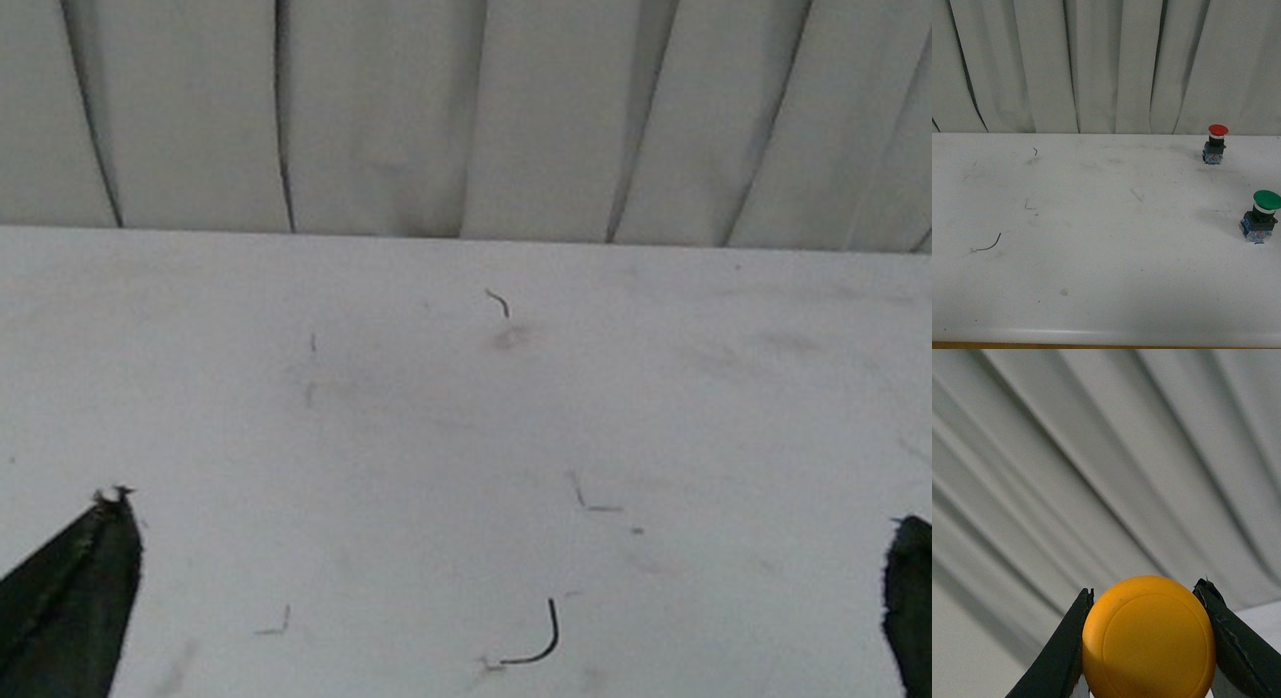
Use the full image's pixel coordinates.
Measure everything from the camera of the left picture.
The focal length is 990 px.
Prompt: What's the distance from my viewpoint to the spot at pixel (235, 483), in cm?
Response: About 48.1 cm

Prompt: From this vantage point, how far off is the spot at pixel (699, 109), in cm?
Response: About 63.9 cm

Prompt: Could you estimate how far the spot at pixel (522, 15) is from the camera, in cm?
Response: About 58.4 cm

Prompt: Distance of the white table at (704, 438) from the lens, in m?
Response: About 0.538 m

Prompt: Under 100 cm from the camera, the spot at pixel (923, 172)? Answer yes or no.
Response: Yes

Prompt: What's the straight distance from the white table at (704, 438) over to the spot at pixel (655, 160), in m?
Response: About 0.215 m

